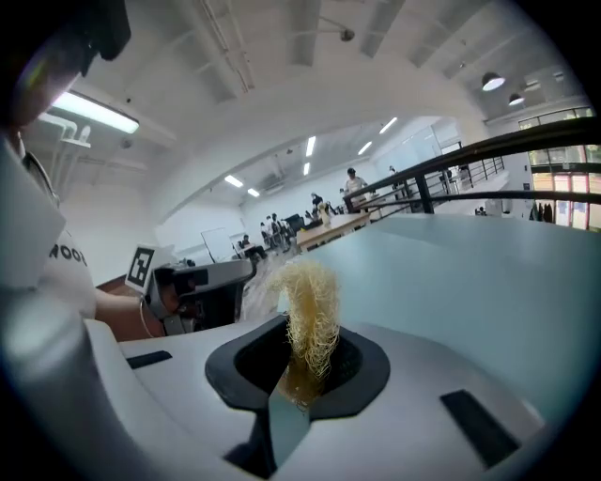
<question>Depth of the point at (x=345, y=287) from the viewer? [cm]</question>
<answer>40.3</answer>
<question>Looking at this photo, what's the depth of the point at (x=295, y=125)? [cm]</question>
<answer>186.4</answer>
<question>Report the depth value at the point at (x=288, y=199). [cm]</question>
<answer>550.2</answer>
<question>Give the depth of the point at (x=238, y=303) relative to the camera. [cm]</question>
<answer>19.9</answer>
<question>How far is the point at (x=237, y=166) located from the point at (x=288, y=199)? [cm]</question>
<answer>358.9</answer>
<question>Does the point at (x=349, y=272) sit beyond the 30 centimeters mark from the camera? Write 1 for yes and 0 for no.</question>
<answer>1</answer>
